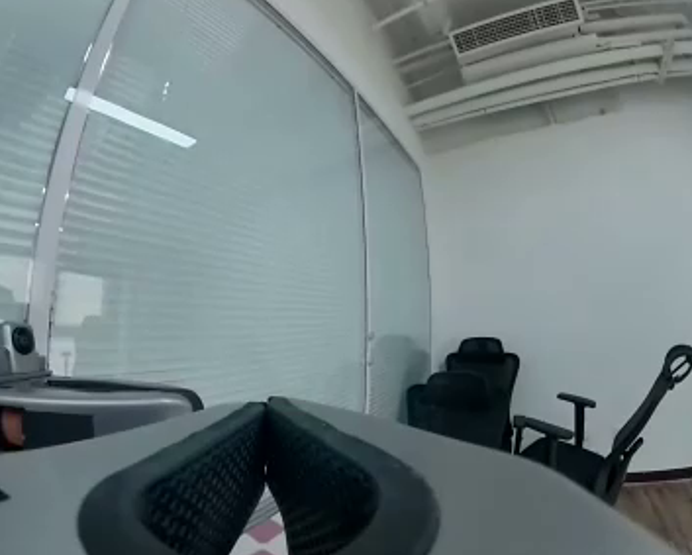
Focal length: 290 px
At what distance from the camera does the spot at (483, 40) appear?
1.52 m
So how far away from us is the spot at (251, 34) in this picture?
0.75 m
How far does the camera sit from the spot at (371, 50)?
1.66 m
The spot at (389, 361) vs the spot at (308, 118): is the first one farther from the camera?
Yes
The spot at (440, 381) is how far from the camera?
1.49 m
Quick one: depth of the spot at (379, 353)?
1.33 m
